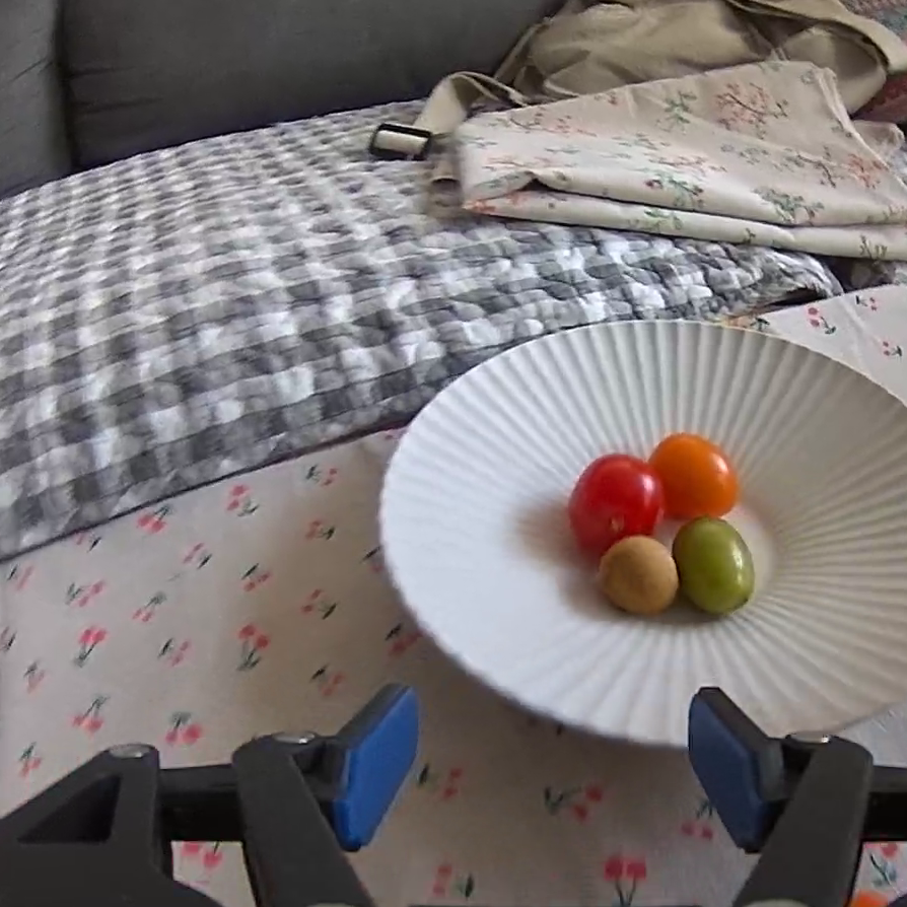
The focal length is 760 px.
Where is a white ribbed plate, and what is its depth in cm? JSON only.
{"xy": [858, 521], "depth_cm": 26.9}
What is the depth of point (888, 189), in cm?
43.4
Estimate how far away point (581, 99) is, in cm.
51.8
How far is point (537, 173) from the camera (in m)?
0.377
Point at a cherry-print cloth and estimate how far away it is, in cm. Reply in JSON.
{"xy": [227, 613], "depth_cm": 26.7}
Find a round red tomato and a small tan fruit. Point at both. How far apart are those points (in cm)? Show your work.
Round red tomato: at (616, 498), depth ≈ 26.1 cm
Small tan fruit: at (639, 576), depth ≈ 24.7 cm
Difference in the image plane ≈ 2.7 cm
Depth difference = 26.1 − 24.7 = 1.4 cm
Total distance = √(difference in the image plane² + depth difference²) = √(2.7² + 1.4²) = 3.0 cm
